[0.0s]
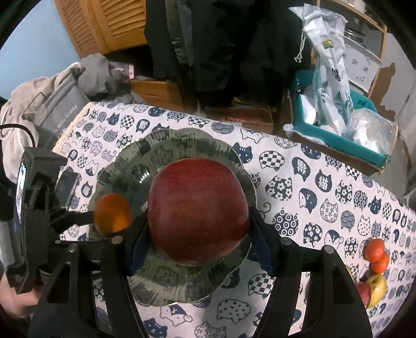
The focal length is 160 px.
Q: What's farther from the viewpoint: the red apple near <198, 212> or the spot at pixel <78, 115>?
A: the spot at pixel <78, 115>
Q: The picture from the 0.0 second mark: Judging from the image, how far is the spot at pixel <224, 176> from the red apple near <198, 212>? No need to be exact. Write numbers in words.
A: one inch
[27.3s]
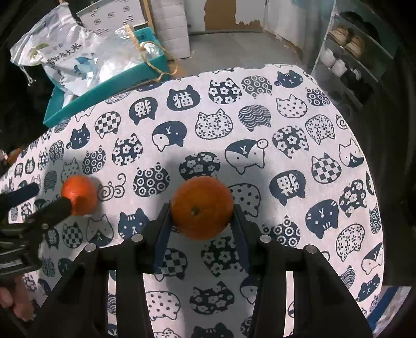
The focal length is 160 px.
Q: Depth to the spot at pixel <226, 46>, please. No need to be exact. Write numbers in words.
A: thirty-seven inches
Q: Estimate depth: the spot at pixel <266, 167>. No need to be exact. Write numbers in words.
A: six inches
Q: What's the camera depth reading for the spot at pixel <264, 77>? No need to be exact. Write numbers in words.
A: seven inches
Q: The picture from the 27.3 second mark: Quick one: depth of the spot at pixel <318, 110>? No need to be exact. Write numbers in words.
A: six inches
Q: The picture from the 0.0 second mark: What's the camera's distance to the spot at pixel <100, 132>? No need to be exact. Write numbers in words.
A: thirteen inches
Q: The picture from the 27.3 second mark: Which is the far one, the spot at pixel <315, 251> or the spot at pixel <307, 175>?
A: the spot at pixel <307, 175>
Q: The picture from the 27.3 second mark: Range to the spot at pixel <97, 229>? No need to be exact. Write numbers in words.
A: six inches
